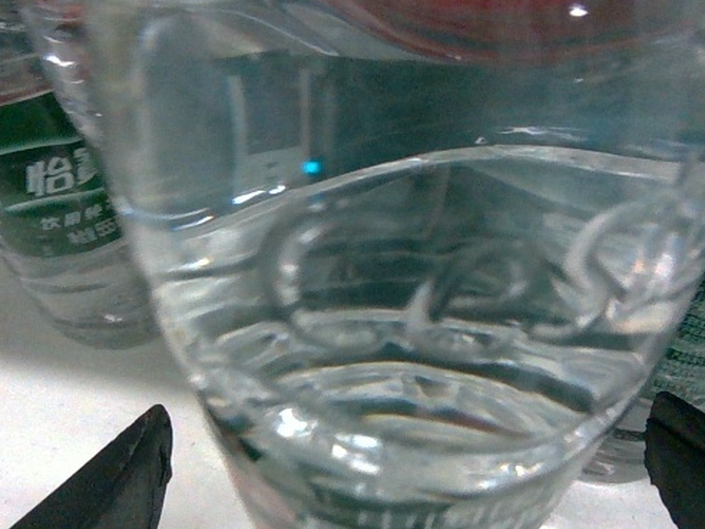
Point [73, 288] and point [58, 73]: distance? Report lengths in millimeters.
85 millimeters
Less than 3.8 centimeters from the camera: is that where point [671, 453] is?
no
